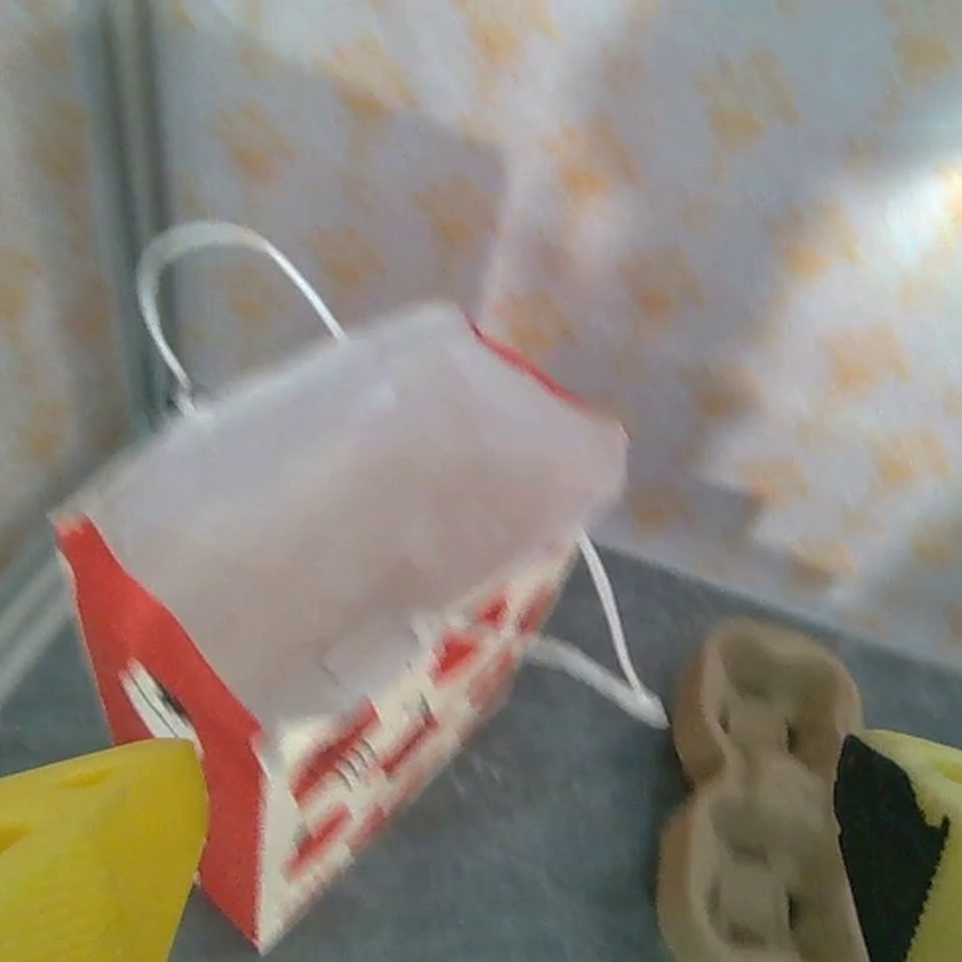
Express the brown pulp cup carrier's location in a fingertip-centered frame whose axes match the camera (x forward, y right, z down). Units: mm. 356, 141, 200
